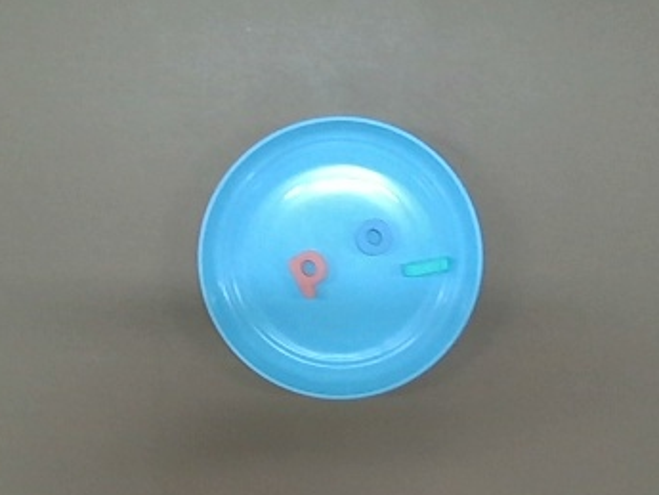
* **the blue plate @ 339,346 width:** 19.8 centimetres.
